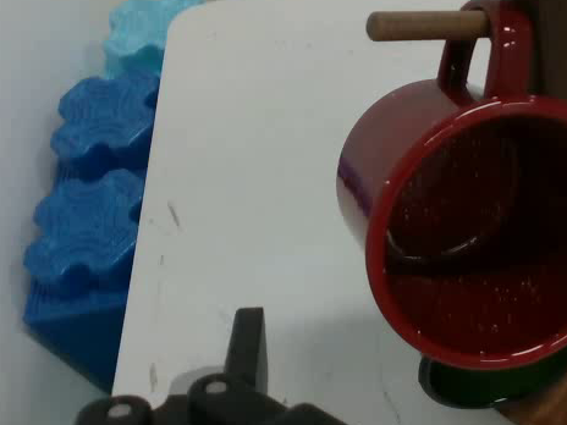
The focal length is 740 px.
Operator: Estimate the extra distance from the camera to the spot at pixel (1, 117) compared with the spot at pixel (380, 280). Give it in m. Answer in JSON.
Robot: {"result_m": 0.506}
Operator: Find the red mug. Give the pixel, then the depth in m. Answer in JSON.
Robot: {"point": [488, 230], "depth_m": 0.340}
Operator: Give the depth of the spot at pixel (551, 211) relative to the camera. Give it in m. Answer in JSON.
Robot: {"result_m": 0.309}
